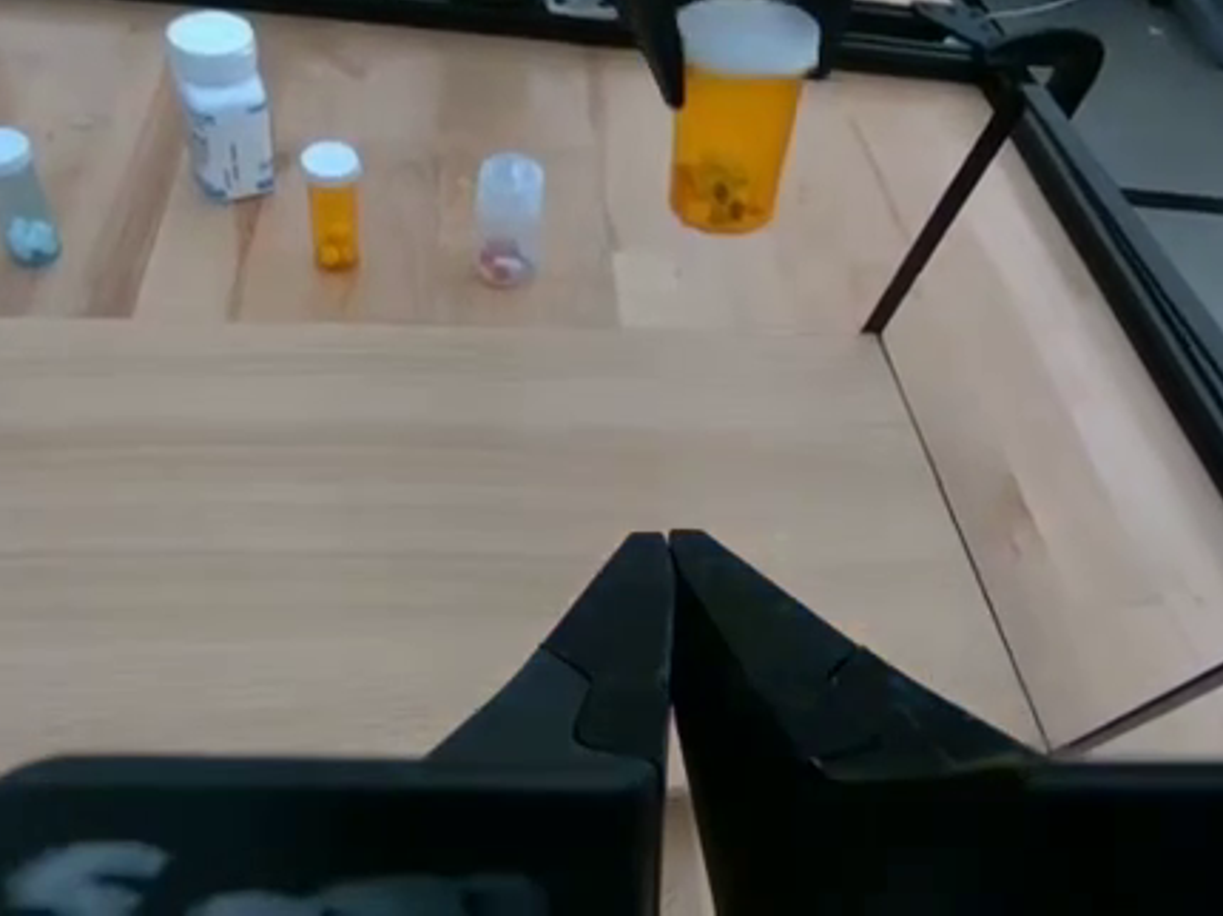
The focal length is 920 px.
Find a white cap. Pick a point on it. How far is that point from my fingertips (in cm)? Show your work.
Where the fingertips would meet: at (663, 567), depth ≈ 10.9 cm
White cap: at (211, 35), depth ≈ 43.6 cm
Forward = object depth - fingertip depth = 43.6 - 10.9 = 32.7 cm
Right of the fingertips ≈ -18.4 cm
Down from the fingertips ≈ -19.7 cm
Total distance = sqrt(forward^2 + right^2 + down^2) = sqrt(32.7^2 + (-18.4)^2 + (-19.7)^2) = 42.4 cm
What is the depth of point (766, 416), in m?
0.389
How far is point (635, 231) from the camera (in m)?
0.521
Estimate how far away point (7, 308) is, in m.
0.420
